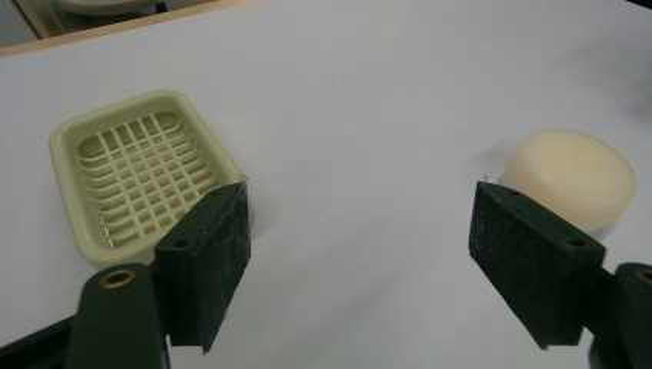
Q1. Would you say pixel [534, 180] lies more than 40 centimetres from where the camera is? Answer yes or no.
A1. No.

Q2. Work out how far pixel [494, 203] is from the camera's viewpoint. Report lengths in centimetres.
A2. 8.8 centimetres.

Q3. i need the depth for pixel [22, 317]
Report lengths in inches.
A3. 6.6 inches.

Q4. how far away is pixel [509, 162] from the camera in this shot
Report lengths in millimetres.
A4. 210 millimetres.

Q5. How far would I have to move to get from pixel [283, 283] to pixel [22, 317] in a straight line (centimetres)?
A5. 13.1 centimetres.

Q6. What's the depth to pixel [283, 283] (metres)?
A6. 0.180 metres.

